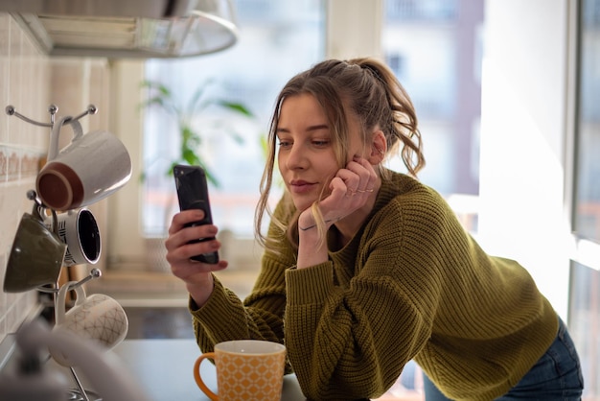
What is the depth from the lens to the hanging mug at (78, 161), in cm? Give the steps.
Opposite edges: (38, 173), (131, 173)
Actual size across the line of sight ≈ 10.6 cm
Size in pixels = 131 - 38 = 93 px
Focal length ≈ 690 px
Depth = focal length × actual size / size in pixels = 690 × 10.6 / 93 = 78.6 cm
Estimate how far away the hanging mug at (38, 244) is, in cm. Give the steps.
Opposite edges: (36, 205), (11, 292)
Actual size across the line of sight ≈ 9.8 cm
Size in pixels = √((36 - 11)² + (292 - 205)²) = 91 px
Depth = focal length × actual size / size in pixels = 690 × 9.8 / 91 = 74.3 cm
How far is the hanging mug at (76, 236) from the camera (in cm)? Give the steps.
Opposite edges: (79, 208), (79, 264)
Actual size across the line of sight ≈ 7.1 cm
Size in pixels = 264 - 208 = 56 px
Depth = focal length × actual size / size in pixels = 690 × 7.1 / 56 = 87.5 cm
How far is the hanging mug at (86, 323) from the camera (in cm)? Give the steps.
Opposite edges: (73, 282), (73, 366)
Actual size across the line of sight ≈ 10.0 cm
Size in pixels = 366 - 282 = 84 px
Depth = focal length × actual size / size in pixels = 690 × 10.0 / 84 = 82.1 cm
